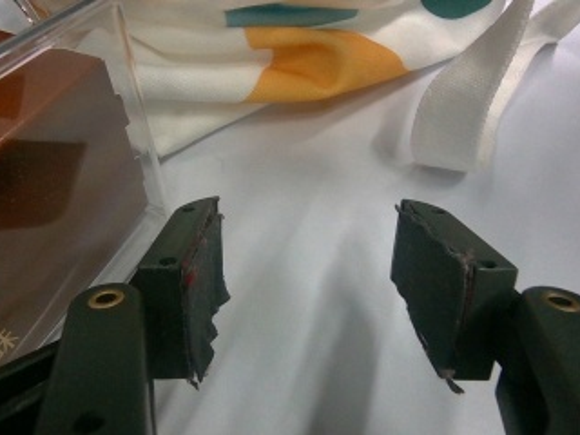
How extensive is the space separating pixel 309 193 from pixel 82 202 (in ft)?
0.262

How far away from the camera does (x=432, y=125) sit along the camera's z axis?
0.444 ft

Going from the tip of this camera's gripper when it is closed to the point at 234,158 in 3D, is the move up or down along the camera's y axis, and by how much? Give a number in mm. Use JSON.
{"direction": "up", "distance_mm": 31}

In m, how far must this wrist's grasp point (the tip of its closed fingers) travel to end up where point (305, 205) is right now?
0.035

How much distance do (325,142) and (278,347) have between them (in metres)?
0.090

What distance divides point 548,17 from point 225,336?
0.243 meters

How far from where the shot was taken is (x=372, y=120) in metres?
0.179

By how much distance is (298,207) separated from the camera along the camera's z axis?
146 mm

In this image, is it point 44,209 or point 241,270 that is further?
point 241,270

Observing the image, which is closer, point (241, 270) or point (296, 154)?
point (241, 270)

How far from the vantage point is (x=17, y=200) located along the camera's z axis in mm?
79

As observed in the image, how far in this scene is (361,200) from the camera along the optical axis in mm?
151

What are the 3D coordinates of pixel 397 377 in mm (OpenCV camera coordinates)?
(31, 46, 113)

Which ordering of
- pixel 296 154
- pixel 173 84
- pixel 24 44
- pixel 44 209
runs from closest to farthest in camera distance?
1. pixel 24 44
2. pixel 44 209
3. pixel 173 84
4. pixel 296 154

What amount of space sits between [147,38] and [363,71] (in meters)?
0.085

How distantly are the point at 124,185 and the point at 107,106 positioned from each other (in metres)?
0.026

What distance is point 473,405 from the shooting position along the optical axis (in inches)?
4.35

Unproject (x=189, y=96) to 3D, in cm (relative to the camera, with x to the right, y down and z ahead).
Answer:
(-3.6, -4.3, 14.0)

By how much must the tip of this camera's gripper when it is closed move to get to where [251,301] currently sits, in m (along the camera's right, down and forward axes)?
(-0.016, 0.018, 0.008)

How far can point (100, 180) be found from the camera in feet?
0.336

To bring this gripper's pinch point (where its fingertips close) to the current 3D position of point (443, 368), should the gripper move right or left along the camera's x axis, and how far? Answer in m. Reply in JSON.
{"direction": "right", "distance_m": 0.025}

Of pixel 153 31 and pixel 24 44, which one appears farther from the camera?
pixel 153 31

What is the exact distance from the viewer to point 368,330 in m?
0.121

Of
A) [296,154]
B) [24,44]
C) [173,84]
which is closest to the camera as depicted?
[24,44]

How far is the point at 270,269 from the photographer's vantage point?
12.9 cm

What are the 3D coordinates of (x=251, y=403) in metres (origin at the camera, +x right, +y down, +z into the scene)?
(-0.010, 0.050, 0.104)
